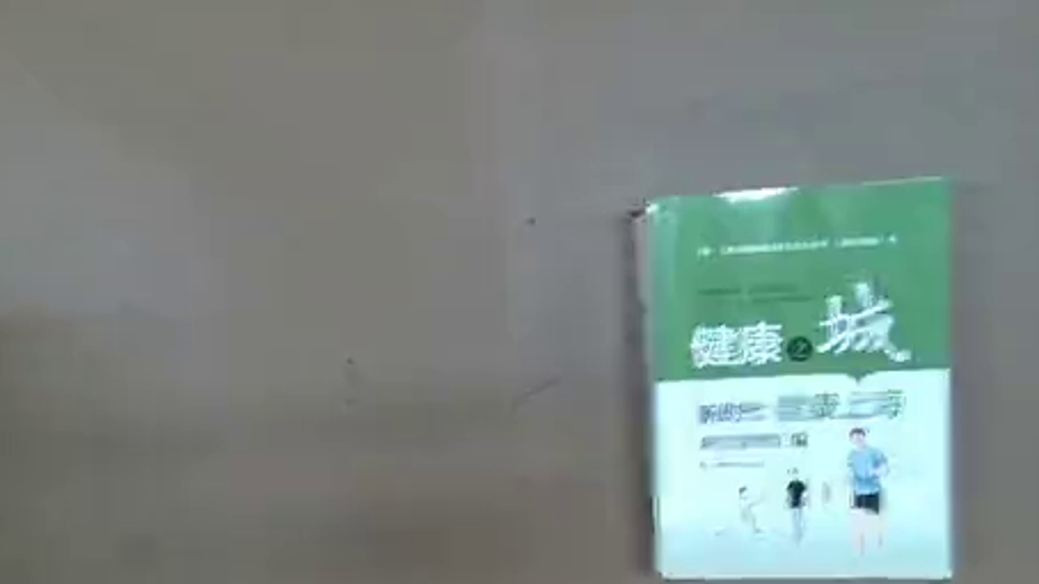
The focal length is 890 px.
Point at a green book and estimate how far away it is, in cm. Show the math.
Position in the image: (799, 379)
Edge pixels: (792, 189), (795, 579)
Span in the image = sqrt((795 - 792)^2 + (579 - 189)^2) = 390 px
True span: about 23.7 cm
Distance from the camera = focal length * true span / span in the image = 890 * 23.7 / 390 = 54.1 cm
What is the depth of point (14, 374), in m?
0.659
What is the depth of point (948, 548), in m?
0.531
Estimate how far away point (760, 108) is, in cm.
56.4
